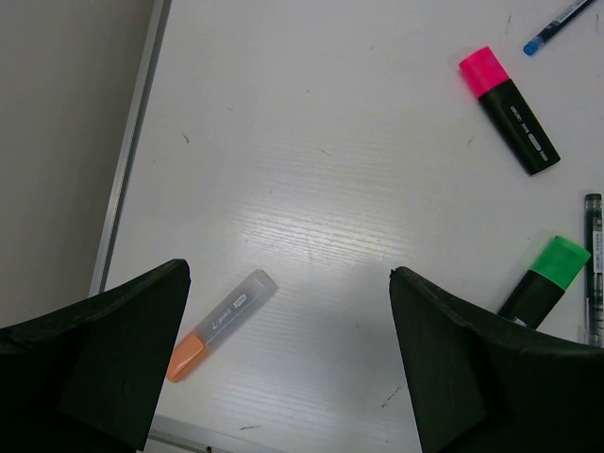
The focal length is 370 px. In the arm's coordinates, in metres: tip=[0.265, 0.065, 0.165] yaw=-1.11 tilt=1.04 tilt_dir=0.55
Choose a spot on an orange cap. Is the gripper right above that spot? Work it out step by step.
Orange cap: pixel (188, 357)
Spot straight below the gripper: (325, 280)
Offset right in the image ~ -0.109 m
Offset up in the image ~ -0.062 m
Image right, in the arm's axes = (cos(yaw), sin(yaw)) = (cos(-1.11), sin(-1.11)) = (0.445, -0.896)
Image up, in the arm's axes = (-sin(yaw), cos(yaw)) = (0.896, 0.445)
Move = offset right * image right + offset up * image up = -0.109 * (0.445, -0.896) + (-0.062) * (0.896, 0.445) = (-0.104, 0.070) m
Goal = tip + move = (0.265, 0.065) + (-0.104, 0.070) = (0.161, 0.135) m
Length of the move = sqrt((-0.104)**2 + 0.070**2) = 0.125 m
Lined up (within 0.02 m)? 0.125 >= 0.02, so no
